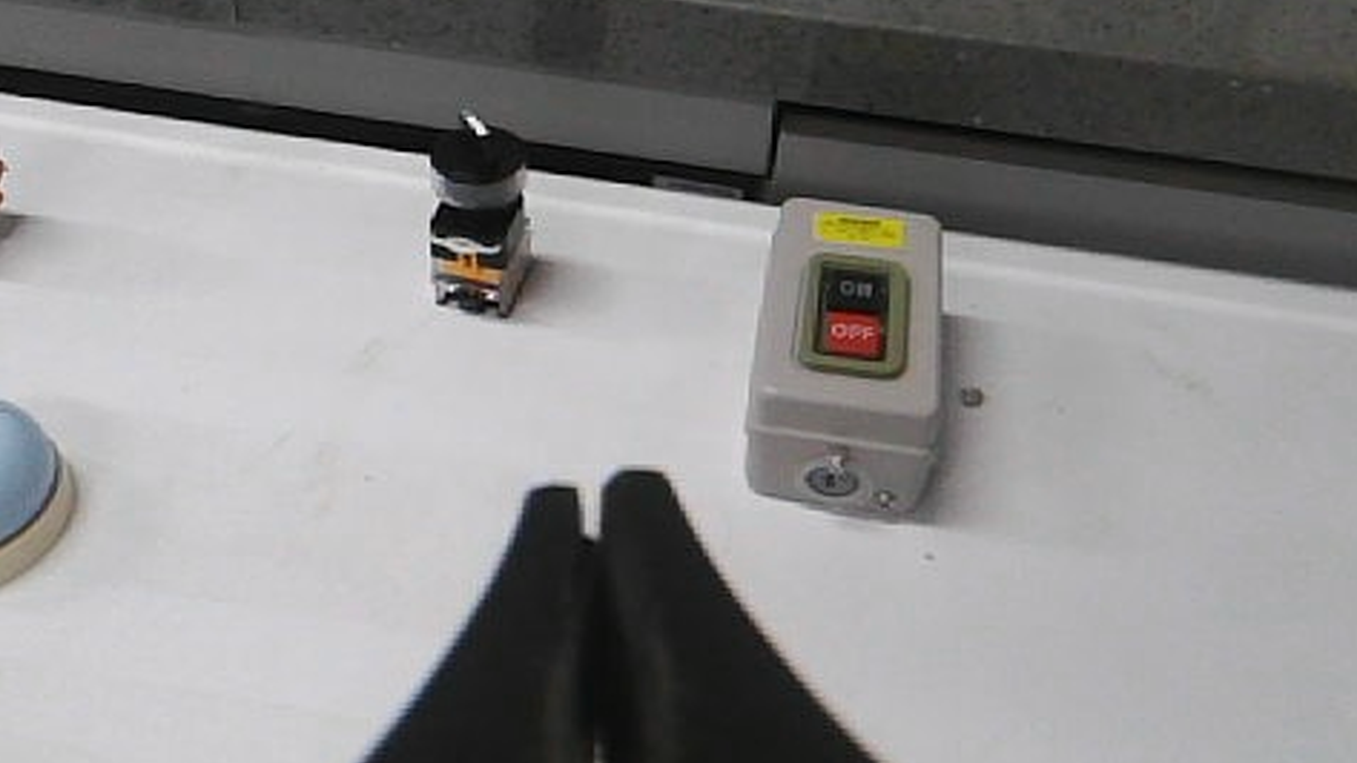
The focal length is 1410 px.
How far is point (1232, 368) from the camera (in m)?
0.512
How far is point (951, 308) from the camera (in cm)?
53.4
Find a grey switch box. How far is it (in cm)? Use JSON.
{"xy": [844, 400], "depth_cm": 42.9}
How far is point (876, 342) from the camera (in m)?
0.445
